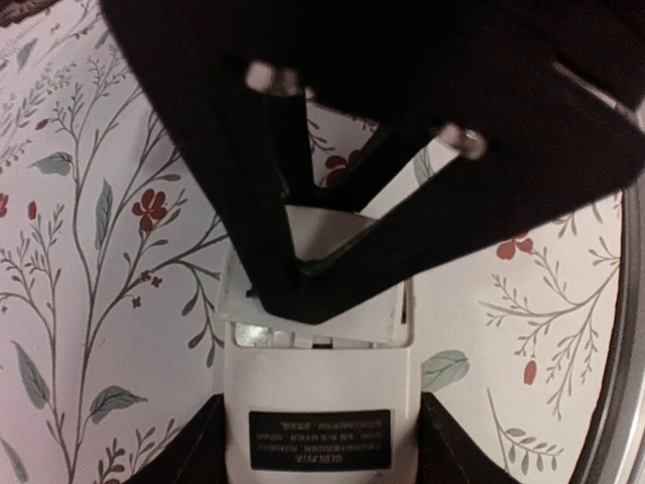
Estimate how far from the lens the black label is. [centimeters] Round it.

The black label has a depth from the camera of 8cm.

